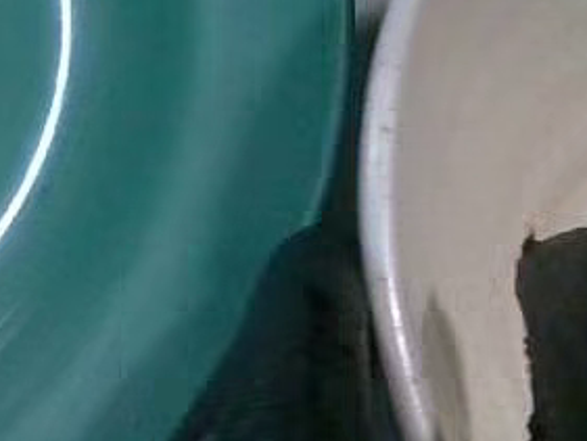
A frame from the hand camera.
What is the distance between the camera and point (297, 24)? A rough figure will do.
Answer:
Around 0.12 metres.
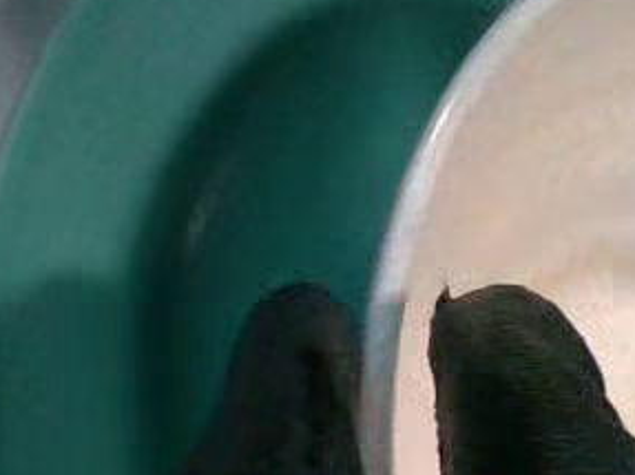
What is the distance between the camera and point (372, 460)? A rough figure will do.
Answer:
Around 0.08 metres.
